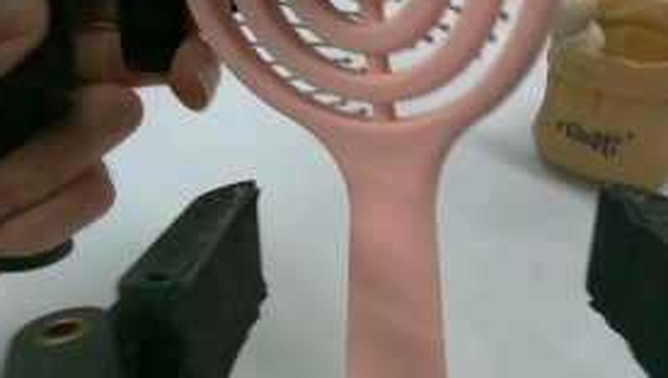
Need depth of point (175, 362) from the camera.
0.072 metres
How far away does point (274, 306) sit from the point where this was shot?
0.264 metres
Work out how far point (66, 102) is from the camera's viewpoint.
0.158 metres
What distance separates point (487, 214) from the camera?
0.274 metres
how far away is point (424, 248) from the camera in this shot
0.110 metres
